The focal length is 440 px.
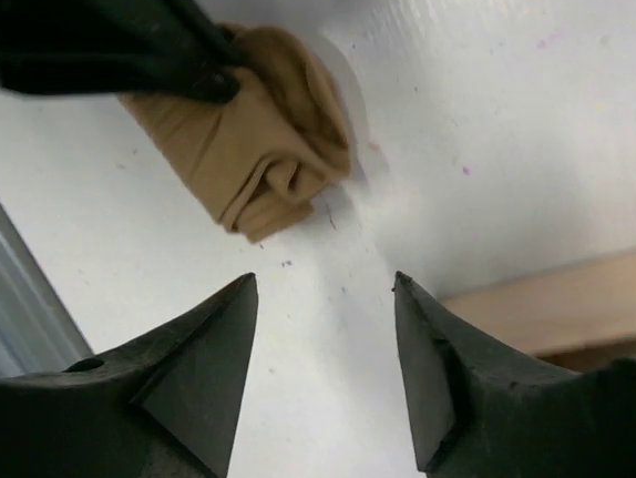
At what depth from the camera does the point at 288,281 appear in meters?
0.238

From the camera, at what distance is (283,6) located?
0.607 ft

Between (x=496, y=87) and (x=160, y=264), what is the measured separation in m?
0.206

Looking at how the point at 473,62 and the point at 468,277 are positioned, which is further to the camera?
the point at 468,277

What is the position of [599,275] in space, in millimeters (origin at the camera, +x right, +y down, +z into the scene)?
(112, 15, 167)

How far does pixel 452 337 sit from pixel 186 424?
5.6cm

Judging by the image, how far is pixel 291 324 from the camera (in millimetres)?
249

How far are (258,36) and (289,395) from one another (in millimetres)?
201

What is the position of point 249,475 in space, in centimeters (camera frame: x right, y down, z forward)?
(-4.8, 16.7, 31.2)

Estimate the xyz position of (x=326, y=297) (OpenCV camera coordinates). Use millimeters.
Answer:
(5, 31, 233)

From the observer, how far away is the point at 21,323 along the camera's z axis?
0.333 meters

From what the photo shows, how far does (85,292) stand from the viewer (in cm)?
29.9

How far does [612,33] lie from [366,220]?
0.121 metres

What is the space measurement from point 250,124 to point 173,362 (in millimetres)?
111

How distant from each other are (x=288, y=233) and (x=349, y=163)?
62mm

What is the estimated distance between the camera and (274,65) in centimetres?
17.8

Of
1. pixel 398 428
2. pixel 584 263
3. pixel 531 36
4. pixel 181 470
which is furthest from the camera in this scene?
pixel 398 428

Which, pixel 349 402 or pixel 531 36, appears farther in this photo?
pixel 349 402

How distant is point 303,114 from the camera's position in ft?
0.597

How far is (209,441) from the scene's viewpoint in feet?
0.331

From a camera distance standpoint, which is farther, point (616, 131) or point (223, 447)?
point (616, 131)

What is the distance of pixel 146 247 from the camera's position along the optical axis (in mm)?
265

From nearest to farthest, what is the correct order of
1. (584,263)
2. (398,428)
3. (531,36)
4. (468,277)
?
1. (531,36)
2. (584,263)
3. (468,277)
4. (398,428)
